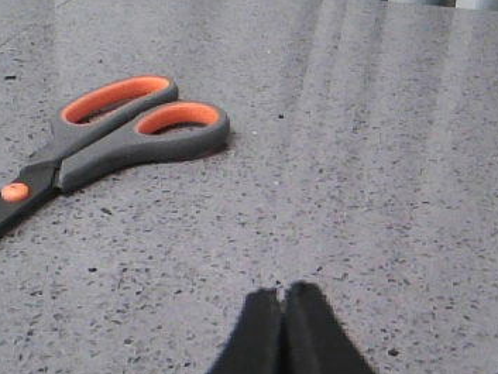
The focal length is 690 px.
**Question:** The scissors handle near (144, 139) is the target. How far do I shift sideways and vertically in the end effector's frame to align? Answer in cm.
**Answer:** Left 6.2 cm and down 3.4 cm.

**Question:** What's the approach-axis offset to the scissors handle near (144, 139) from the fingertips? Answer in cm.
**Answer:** Approx. 19.8 cm.

